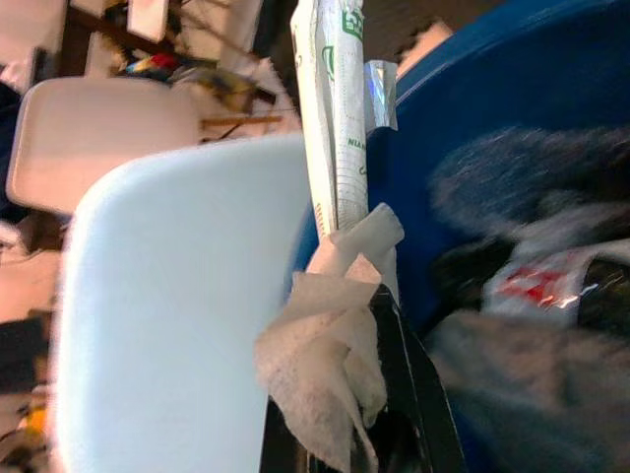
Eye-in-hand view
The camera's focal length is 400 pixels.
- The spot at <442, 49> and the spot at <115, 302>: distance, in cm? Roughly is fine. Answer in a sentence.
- It comes to 30 centimetres.
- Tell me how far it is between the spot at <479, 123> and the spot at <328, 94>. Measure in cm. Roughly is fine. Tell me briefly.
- About 12 centimetres.
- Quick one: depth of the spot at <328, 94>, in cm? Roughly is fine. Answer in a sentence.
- The depth is 12 centimetres.
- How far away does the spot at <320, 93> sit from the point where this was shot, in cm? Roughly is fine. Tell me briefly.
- Roughly 12 centimetres from the viewpoint.
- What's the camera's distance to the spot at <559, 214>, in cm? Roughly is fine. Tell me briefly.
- Depth: 25 centimetres.
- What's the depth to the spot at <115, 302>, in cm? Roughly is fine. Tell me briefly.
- 32 centimetres or so.
